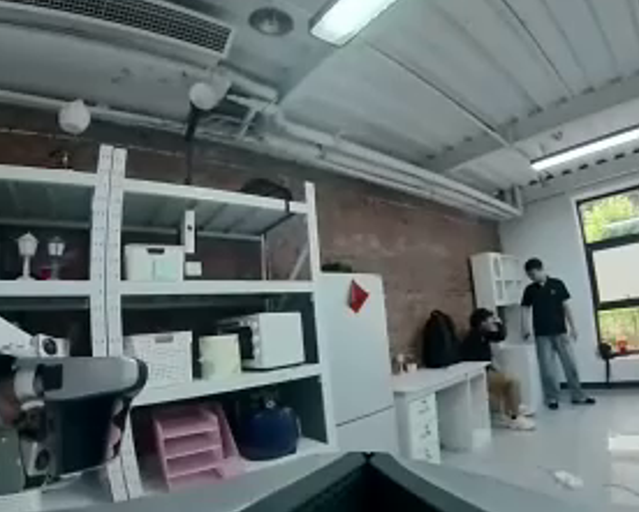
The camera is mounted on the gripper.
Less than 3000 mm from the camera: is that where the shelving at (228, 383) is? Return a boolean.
true

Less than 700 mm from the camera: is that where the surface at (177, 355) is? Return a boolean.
false

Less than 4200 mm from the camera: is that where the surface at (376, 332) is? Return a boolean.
true

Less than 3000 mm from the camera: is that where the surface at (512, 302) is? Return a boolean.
false

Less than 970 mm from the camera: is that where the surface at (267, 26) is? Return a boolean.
false

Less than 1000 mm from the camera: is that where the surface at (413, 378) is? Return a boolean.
false

